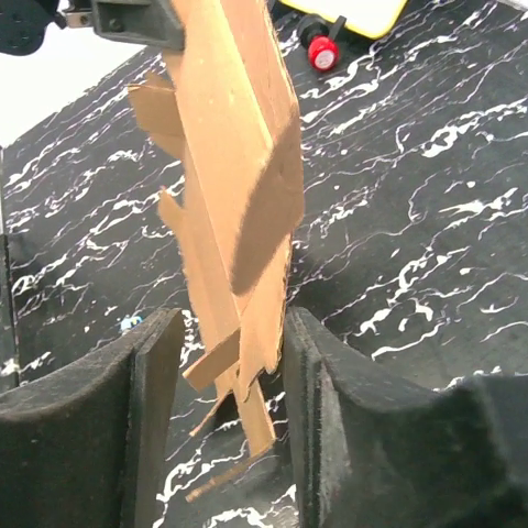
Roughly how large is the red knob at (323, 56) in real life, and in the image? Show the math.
True span ≈ 4.0 cm
Edge pixels: (323, 36), (323, 70)
Apparent span = 70 − 36 = 34 px
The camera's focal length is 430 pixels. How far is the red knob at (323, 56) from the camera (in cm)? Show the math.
Distance = focal length × true span / apparent span = 430 × 4.0 / 34 = 50.6 cm
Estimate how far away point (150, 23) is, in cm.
27.0
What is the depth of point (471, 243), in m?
0.364
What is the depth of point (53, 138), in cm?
74.7
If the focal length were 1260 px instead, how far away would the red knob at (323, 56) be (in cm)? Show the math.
Distance = focal length × true span / apparent span = 1260 × 4.0 / 34 = 148.2 cm
